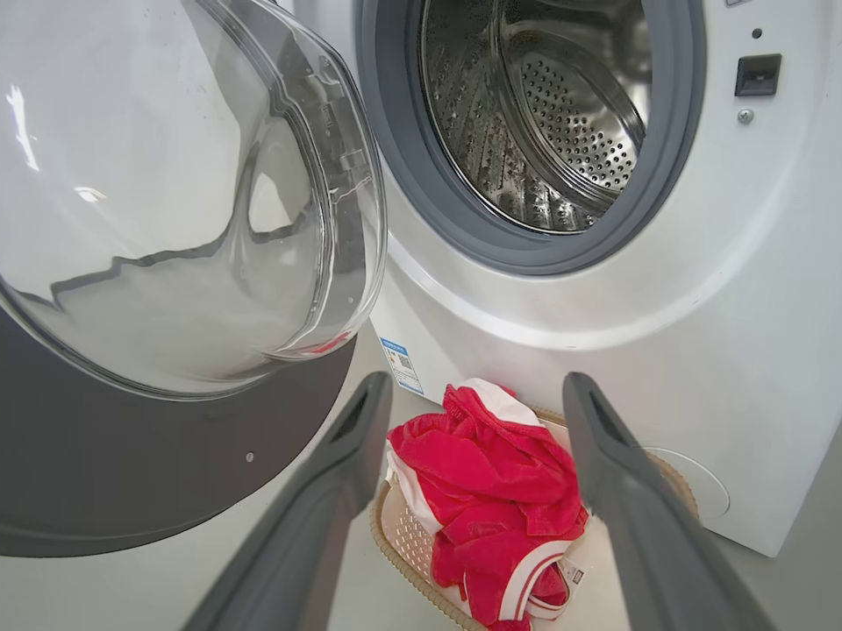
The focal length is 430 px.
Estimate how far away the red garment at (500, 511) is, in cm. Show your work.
Physical size: about 21.8 cm
Endpoints: (460, 388), (527, 595)
Size in the image = sqrt((527 - 460)^2 + (595 - 388)^2) = 218 px
Depth = focal length * physical size / size in the image = 430 * 21.8 / 218 = 43.0 cm
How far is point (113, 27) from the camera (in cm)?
19.6
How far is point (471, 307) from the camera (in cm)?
53.3
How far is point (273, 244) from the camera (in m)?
0.28
